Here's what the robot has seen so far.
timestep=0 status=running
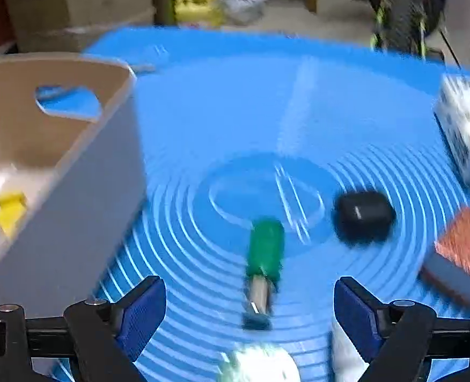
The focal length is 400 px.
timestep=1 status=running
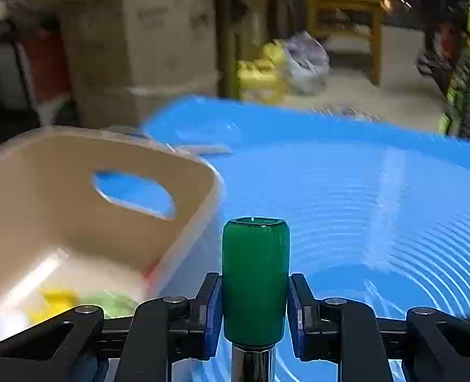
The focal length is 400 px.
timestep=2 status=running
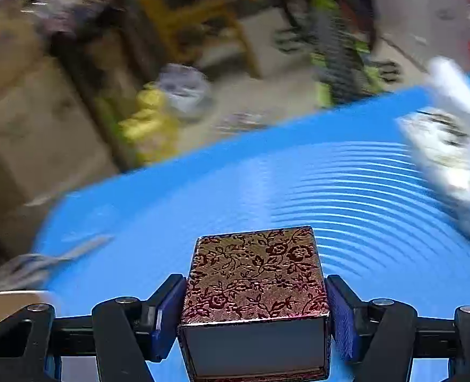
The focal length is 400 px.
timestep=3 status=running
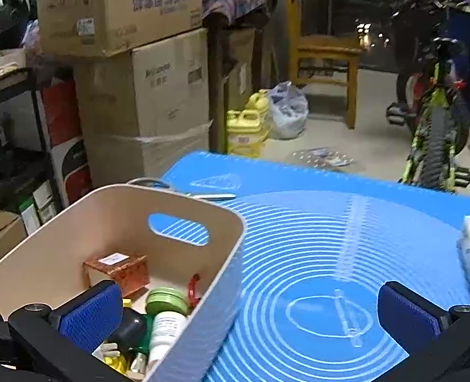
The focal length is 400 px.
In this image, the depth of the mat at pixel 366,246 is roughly 54.1 cm.
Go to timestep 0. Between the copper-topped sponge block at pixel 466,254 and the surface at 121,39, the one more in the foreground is the copper-topped sponge block at pixel 466,254.
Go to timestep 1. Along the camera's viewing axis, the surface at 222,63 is 132.1 cm out.
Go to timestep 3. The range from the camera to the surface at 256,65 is 188.0 cm.
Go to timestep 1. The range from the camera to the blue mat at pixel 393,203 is 39.6 cm.
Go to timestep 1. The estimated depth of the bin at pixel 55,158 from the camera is 31.8 cm.
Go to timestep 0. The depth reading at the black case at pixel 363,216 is 29.8 cm.
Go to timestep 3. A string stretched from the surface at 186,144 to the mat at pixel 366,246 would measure 88.6 cm.
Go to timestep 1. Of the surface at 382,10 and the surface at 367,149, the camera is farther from the surface at 382,10.
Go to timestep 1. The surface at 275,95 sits 152.3 cm from the camera.
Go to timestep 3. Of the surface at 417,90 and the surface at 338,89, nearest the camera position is the surface at 417,90.
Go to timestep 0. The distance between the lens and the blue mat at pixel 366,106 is 44.5 cm.
